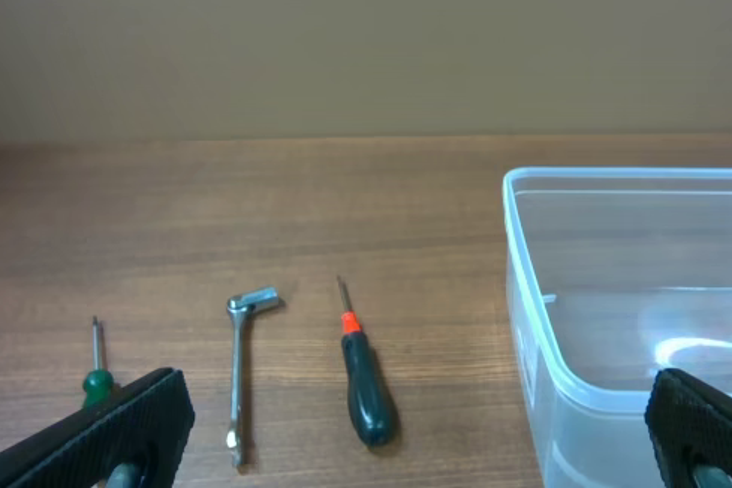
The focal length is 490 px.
Prompt: If this photo were flipped upside down, would the wrench located at [247, 303] appear above the green-handled screwdriver located at [98, 383]?
Response: No.

Prompt: Scanning the picture left to right like English text, which would you reach first, the wrench located at [247, 303] or the green-handled screwdriver located at [98, 383]?
Response: The green-handled screwdriver.

Prompt: To centre the green-handled screwdriver located at [98, 383] in the shot, which way should the camera pan, right or left?
Response: Left.

